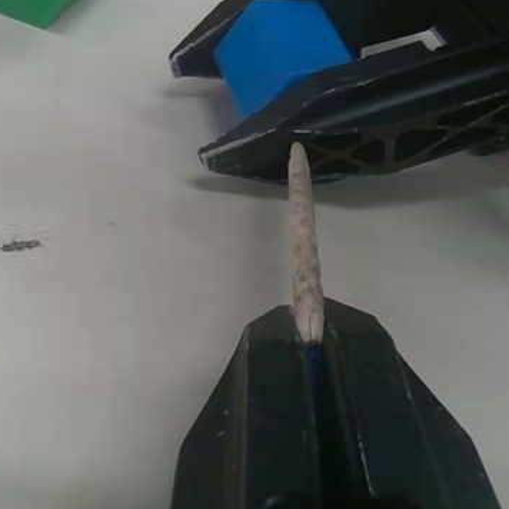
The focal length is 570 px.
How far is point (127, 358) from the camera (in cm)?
11.2
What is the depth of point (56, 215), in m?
0.131
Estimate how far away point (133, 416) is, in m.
0.105
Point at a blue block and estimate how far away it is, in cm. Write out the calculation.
Position in the image: (280, 40)
Endpoints: (221, 73), (326, 17)
Apparent size = √((326 − 221)² + (73 − 17)²) = 119 px
True size ≈ 2.8 cm
Distance from the camera = focal length × true size ÷ apparent size = 570 × 2.8 ÷ 119 = 13.4 cm
